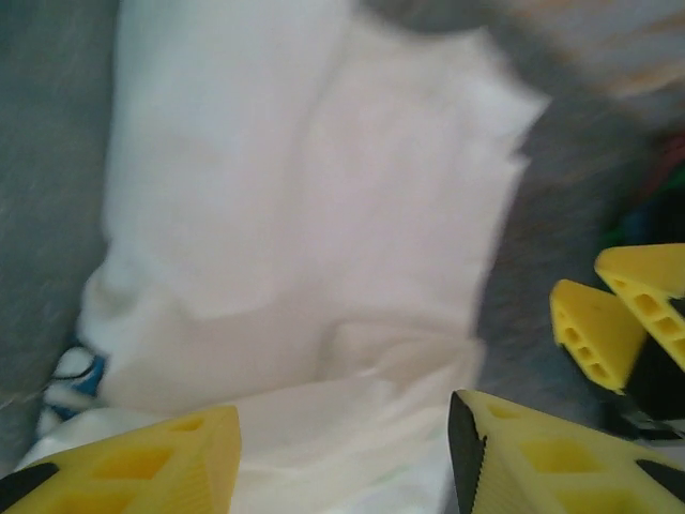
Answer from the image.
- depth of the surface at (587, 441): 6.8 cm
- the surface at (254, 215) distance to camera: 20.9 cm
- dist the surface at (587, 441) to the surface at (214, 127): 18.2 cm
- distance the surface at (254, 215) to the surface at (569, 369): 36.5 cm
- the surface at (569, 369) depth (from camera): 41.4 cm
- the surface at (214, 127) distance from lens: 19.3 cm
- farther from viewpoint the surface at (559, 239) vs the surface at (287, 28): The surface at (559, 239)
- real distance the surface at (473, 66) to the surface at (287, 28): 14.0 cm
